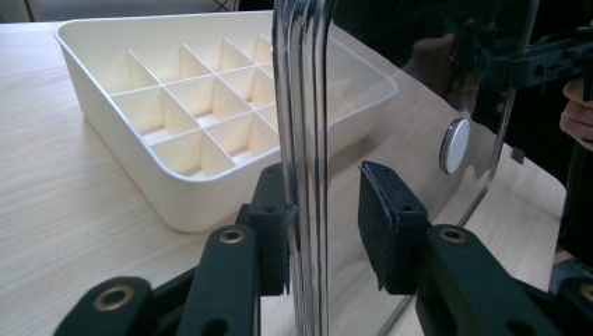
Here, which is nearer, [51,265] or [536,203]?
[51,265]

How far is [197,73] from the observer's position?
32.7 centimetres

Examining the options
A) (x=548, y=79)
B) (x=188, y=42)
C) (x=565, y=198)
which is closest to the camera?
(x=548, y=79)

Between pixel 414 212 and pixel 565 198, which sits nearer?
pixel 414 212

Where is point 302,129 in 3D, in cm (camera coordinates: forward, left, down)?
(7.5, -0.2, -1.0)

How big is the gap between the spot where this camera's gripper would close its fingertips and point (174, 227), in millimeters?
162

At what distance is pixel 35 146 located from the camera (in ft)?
0.81

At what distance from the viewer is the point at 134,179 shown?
0.24 meters

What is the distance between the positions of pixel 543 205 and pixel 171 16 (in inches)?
21.03

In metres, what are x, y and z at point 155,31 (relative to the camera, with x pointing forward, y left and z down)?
(0.303, 0.142, -0.137)

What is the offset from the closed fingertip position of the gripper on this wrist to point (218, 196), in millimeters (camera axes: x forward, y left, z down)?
(99, 64, 12)

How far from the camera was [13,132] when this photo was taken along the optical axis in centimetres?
25.1

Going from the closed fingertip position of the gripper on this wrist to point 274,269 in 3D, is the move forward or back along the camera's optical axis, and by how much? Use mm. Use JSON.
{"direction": "back", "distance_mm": 36}

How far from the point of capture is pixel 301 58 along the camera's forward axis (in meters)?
0.07

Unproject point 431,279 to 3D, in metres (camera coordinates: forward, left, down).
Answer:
(0.072, -0.032, 0.026)

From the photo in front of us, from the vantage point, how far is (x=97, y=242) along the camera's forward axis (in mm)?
214

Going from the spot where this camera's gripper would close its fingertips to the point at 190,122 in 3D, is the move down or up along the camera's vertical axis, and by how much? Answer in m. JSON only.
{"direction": "up", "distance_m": 0.047}

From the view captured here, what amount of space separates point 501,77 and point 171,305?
0.32m

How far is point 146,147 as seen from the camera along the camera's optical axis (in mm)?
190

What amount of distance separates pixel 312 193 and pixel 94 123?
267mm

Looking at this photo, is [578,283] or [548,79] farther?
[548,79]

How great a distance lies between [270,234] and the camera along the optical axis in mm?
76

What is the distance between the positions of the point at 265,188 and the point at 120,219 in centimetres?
19.1

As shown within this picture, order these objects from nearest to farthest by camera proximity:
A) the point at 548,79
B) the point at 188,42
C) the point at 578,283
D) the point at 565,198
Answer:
the point at 578,283 < the point at 548,79 < the point at 188,42 < the point at 565,198

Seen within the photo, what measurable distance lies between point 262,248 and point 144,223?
0.19 m

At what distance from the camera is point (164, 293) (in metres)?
0.06

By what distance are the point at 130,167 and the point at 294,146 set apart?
207mm
